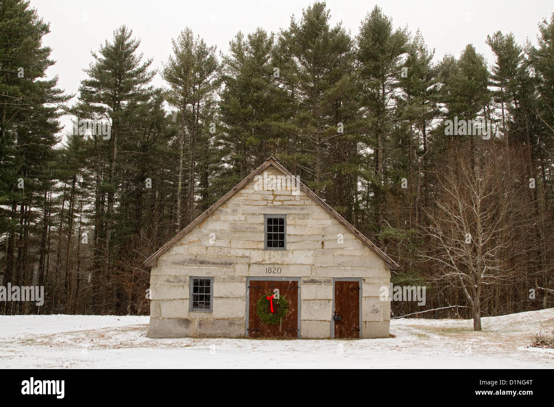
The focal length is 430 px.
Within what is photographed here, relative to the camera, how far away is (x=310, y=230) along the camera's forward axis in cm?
1503

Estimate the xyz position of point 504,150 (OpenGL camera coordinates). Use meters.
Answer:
(13.76, 3.24, -25.77)

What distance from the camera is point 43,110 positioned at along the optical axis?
28266 millimetres

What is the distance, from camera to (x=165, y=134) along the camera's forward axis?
32875mm

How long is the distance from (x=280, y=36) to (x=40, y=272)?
89.0 feet

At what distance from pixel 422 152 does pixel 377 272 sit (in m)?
18.1

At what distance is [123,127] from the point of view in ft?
96.3

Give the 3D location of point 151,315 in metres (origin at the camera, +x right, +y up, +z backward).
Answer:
(-4.33, -3.85, -14.65)

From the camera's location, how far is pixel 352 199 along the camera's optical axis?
3112cm

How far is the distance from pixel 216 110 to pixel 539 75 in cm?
2162

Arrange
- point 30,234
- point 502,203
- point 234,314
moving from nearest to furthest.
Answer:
point 234,314 → point 502,203 → point 30,234

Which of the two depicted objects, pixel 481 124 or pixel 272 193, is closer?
pixel 272 193

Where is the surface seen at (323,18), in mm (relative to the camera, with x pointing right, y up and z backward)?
(2849, 11382, -26219)

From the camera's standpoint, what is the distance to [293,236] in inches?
590

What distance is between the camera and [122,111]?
2802 centimetres

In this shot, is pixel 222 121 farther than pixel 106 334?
Yes

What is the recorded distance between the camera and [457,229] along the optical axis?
71.2ft

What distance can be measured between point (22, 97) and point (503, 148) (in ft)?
91.5

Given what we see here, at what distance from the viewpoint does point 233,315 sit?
47.8 feet

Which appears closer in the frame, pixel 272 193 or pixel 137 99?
pixel 272 193

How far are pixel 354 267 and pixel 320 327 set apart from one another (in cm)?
234

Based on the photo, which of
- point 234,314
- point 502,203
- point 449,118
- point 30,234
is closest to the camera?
point 234,314

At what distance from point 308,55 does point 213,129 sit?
762 cm
